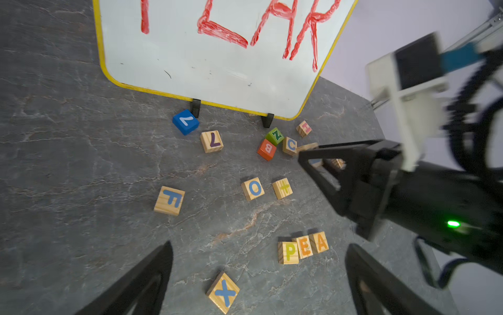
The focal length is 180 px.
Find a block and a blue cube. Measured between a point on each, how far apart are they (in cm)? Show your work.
Block: pixel (222, 292), depth ≈ 22.4 cm
Blue cube: pixel (186, 121), depth ≈ 29.0 cm
Difference across the image ≈ 22.6 cm
Depth difference = 29.0 - 22.4 = 6.6 cm
Total distance = √(difference across the image² + depth difference²) = √(22.6² + 6.6²) = 23.5 cm
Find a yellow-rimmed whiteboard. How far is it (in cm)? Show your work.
Position in the image: (207, 50)
Edge pixels: (100, 59), (326, 59)
Span in the image = 326 - 100 = 226 px
Real span ≈ 36.5 cm
Depth = focal length · real span / span in the image = 180 · 36.5 / 226 = 29.1 cm
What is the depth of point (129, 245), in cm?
20.9
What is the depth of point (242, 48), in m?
0.284
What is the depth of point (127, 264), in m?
0.202
